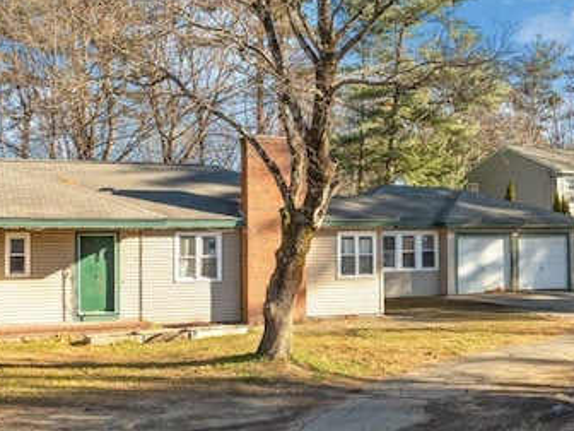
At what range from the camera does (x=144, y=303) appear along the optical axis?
15901 mm

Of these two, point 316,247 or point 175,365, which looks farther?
point 316,247

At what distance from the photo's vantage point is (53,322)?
15.3 metres

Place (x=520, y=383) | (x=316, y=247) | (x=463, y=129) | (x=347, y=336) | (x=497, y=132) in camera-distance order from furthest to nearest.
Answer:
(x=497, y=132) > (x=463, y=129) > (x=316, y=247) > (x=347, y=336) > (x=520, y=383)

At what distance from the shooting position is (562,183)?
118 feet

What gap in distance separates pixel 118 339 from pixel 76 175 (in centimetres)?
666

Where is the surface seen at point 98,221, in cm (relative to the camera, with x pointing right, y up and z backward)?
(-390, -12, -1471)

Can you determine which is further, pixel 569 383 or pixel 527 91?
pixel 527 91

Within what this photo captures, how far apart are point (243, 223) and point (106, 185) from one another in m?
4.39

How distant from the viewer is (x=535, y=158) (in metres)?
36.3

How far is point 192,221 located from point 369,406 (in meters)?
7.91

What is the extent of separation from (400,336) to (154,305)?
5.48 m

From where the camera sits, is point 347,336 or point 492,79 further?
point 347,336

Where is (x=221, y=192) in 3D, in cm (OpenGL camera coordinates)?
(-175, 61, -1896)

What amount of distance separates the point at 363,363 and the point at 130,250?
6.55 m

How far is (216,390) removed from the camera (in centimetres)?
966

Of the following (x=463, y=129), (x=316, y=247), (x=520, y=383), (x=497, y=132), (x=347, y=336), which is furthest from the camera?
(x=497, y=132)

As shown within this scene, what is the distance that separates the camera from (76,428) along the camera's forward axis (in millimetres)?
7713

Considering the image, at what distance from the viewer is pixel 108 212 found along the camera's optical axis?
15.2m

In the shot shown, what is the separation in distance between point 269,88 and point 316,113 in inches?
35.2

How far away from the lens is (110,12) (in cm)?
1065

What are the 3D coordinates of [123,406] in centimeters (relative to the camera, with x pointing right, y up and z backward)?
(-202, -236, -881)

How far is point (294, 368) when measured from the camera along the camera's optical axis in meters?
10.9
